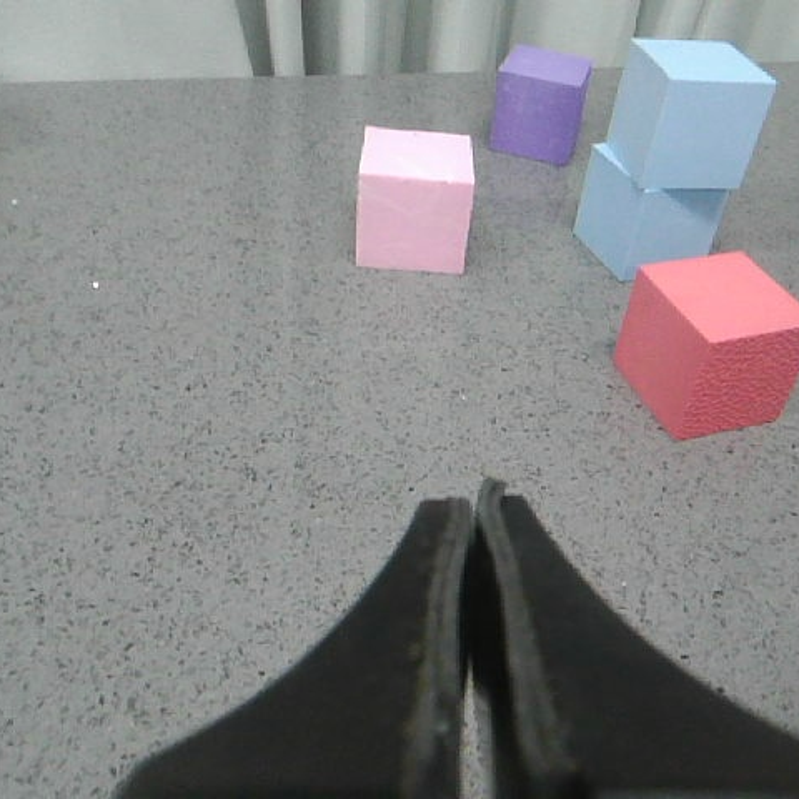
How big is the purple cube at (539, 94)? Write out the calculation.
Physical size ≈ 8.0 cm
Endpoints: (526, 157), (549, 50)
Size in the image = sqrt((549 - 526)^2 + (157 - 50)^2) = 109 px
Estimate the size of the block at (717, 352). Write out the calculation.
Physical size ≈ 9.4 cm
Endpoints: (637, 281), (781, 409)
Size in the image = sqrt((781 - 637)^2 + (409 - 281)^2) = 193 px
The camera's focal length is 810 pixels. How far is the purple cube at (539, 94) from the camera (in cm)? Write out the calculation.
Depth = focal length * physical size / size in the image = 810 * 8.0 / 109 = 59.4 cm
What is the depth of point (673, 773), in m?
0.058
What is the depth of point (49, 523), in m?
0.312
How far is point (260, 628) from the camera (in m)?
0.288
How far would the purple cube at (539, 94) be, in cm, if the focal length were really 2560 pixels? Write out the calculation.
Depth = focal length * physical size / size in the image = 2560 * 8.0 / 109 = 187.9 cm
